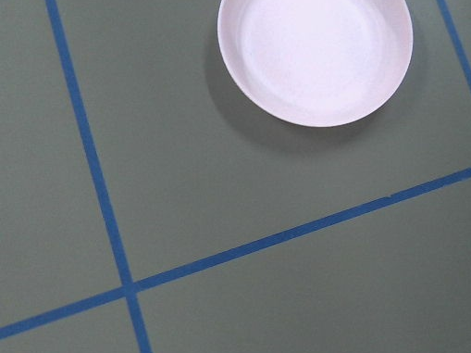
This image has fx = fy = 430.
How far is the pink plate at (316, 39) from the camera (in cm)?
44.1
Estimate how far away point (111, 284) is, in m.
0.402
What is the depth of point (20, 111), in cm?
41.4
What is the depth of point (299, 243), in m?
0.430
